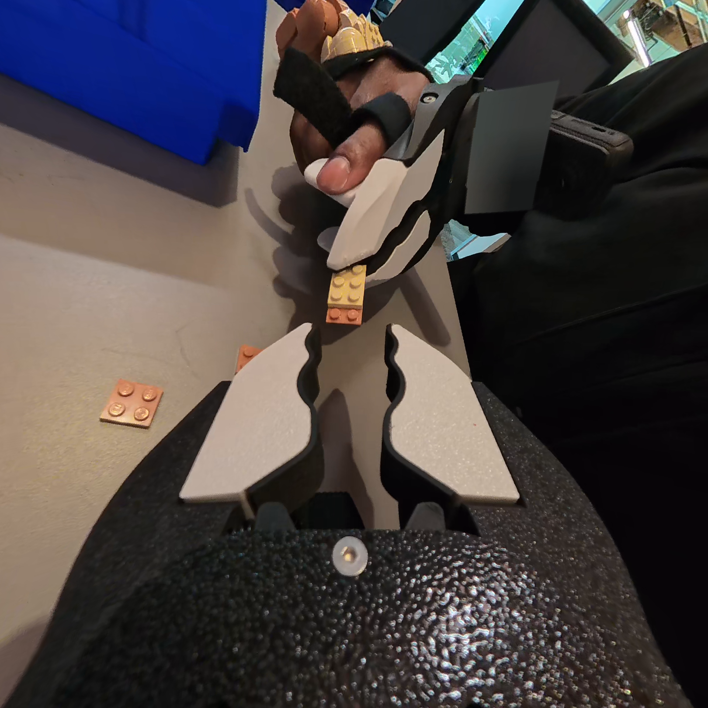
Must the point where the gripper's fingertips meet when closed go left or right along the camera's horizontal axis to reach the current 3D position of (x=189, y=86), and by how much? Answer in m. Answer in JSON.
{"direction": "left", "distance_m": 0.082}

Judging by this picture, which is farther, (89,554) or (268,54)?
(268,54)

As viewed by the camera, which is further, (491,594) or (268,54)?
(268,54)

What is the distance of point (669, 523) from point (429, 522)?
0.205 meters

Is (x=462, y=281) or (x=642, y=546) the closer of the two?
(x=642, y=546)

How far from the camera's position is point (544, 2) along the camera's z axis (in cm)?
58.0

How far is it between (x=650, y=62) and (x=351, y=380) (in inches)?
244.05

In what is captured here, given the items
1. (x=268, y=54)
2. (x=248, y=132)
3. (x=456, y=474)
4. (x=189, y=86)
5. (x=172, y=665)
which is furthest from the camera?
(x=268, y=54)

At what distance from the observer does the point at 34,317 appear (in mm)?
113

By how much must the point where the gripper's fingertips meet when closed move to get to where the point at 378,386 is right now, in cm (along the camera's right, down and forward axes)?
(1.8, 3.3, 6.1)

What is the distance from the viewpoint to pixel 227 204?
0.192m

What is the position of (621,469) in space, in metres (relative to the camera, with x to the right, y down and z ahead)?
(0.166, 0.072, 0.185)

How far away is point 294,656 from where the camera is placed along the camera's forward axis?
39 millimetres

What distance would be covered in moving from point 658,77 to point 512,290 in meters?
0.201

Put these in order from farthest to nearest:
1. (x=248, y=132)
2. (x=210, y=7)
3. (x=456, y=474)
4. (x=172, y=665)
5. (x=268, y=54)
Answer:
(x=268, y=54) > (x=248, y=132) > (x=210, y=7) > (x=456, y=474) > (x=172, y=665)

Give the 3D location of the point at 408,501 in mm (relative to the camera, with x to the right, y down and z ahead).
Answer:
(13, 36, 72)

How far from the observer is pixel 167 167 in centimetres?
17.7

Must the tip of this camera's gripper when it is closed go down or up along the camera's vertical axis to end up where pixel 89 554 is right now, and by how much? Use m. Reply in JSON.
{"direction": "down", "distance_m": 0.047}

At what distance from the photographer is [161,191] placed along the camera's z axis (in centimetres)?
16.7

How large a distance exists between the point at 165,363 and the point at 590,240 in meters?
0.300

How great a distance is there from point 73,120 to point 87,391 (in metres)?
0.148

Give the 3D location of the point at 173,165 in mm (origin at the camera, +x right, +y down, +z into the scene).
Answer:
(-109, -114, 180)

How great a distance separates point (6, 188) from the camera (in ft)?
0.407

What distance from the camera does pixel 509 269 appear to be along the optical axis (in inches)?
11.10

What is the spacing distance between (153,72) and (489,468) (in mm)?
221

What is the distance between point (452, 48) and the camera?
10.627 feet

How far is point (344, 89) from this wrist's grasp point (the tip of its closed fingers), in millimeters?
151
